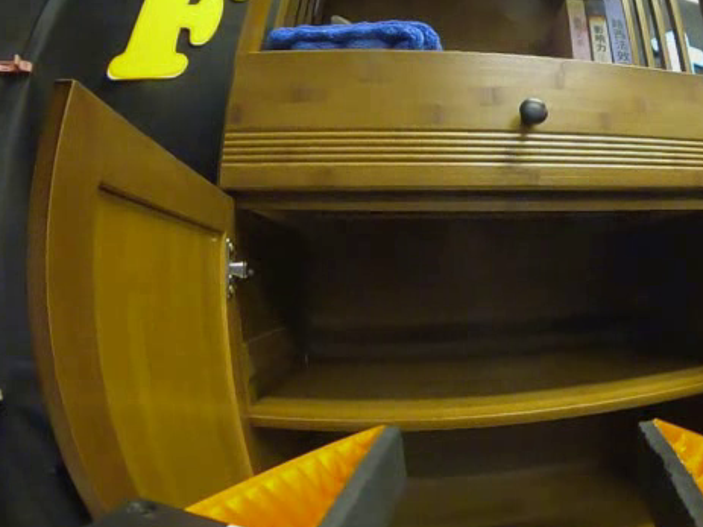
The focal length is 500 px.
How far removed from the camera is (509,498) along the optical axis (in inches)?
27.42

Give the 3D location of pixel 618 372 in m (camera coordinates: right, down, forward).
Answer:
(0.301, 0.157, 0.495)

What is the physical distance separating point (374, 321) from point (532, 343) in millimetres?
252

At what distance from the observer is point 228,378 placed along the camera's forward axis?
0.396 meters

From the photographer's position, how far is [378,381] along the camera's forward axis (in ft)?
1.877

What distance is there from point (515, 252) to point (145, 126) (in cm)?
74.2

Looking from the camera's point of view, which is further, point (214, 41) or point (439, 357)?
point (214, 41)

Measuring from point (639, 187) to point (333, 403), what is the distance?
0.390 metres

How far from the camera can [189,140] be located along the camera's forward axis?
867 mm

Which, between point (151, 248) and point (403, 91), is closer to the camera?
point (151, 248)

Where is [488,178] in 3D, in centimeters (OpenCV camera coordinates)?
(11.8, -8.4, 40.6)

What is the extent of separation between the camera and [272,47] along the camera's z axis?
48.5cm

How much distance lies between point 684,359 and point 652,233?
0.768 ft

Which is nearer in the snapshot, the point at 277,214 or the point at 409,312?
the point at 277,214

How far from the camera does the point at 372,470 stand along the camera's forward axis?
0.130 meters

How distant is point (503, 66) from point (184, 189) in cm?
32.0

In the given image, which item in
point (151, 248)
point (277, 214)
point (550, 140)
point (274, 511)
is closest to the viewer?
point (274, 511)

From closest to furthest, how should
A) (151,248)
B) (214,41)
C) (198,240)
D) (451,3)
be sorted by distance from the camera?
(151,248)
(198,240)
(451,3)
(214,41)

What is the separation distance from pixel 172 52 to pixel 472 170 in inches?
31.07

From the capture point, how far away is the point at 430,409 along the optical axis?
0.444m

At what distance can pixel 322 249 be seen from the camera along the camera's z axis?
0.768m

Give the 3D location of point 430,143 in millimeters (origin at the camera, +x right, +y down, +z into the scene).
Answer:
(67, -120, 414)

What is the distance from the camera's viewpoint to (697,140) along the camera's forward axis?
0.385 m
